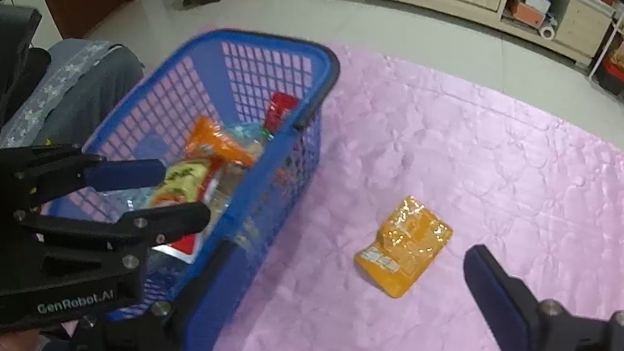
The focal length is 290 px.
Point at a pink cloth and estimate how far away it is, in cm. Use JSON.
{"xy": [498, 176], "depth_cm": 32.3}
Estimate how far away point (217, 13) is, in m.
1.453
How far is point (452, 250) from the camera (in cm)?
27.5
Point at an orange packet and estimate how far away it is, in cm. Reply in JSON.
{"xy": [404, 245], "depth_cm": 27.1}
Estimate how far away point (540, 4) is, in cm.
106.0
